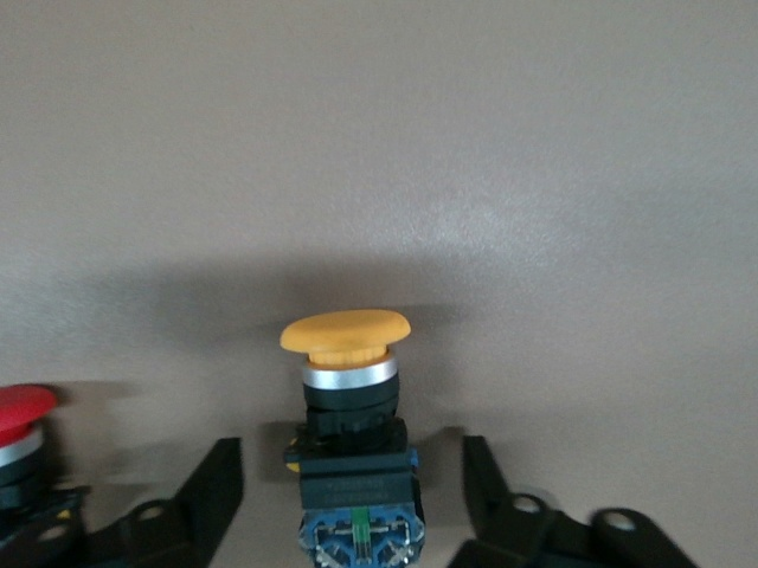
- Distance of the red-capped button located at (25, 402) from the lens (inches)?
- It's about 5.8in away.
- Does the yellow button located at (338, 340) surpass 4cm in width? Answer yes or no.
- No.
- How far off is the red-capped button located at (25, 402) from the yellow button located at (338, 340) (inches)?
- Straight line: 4.2in.
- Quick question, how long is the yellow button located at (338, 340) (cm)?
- I'd put the yellow button located at (338, 340) at 3.9cm.
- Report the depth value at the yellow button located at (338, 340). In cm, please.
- Roughly 13.7cm from the viewpoint.
